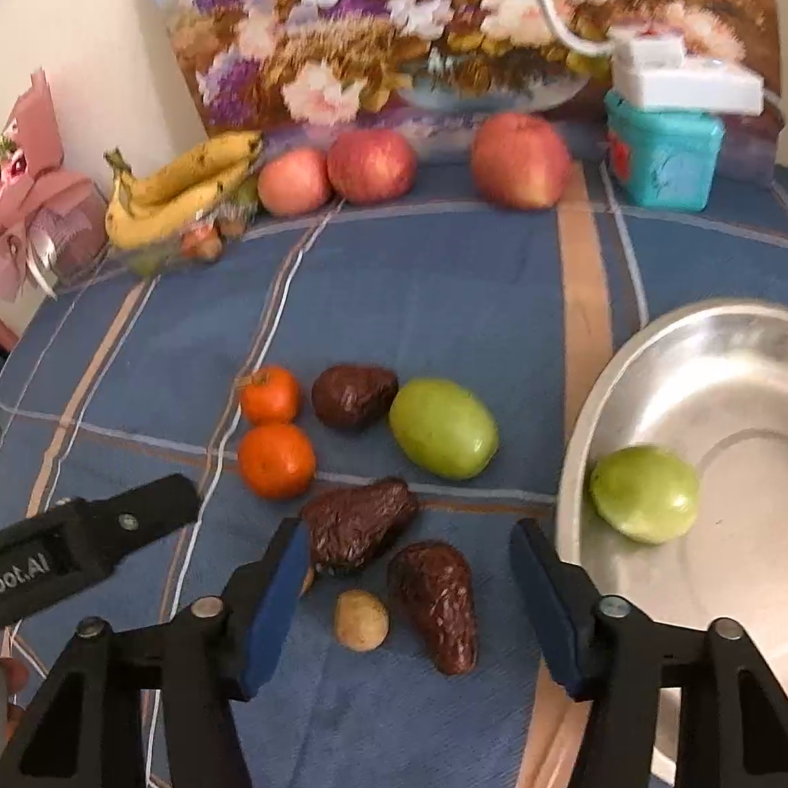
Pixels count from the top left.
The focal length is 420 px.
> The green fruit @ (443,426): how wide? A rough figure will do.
0.05 m.
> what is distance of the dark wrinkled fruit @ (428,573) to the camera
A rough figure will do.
0.15 m.
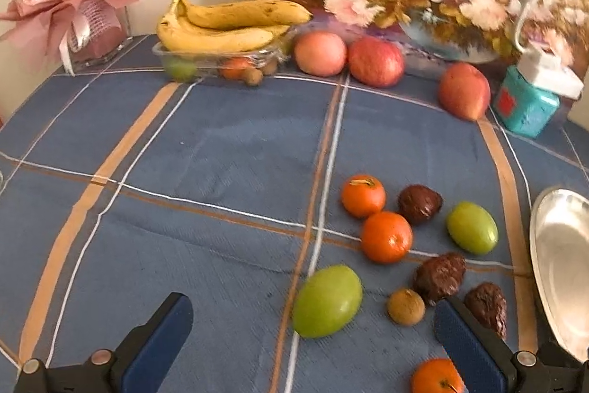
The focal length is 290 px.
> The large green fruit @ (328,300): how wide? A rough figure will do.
0.04 m.
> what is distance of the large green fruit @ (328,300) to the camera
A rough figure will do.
0.17 m.
